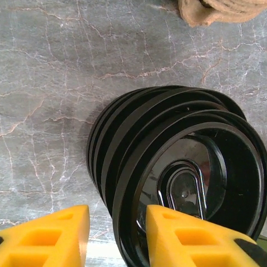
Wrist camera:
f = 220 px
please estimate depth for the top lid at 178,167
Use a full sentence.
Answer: The picture puts the top lid at 178,167 at a depth of 0.117 m.
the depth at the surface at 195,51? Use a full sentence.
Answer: The surface at 195,51 is at a depth of 0.188 m.
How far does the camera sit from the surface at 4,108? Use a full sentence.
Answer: The camera is separated from the surface at 4,108 by 0.140 m.
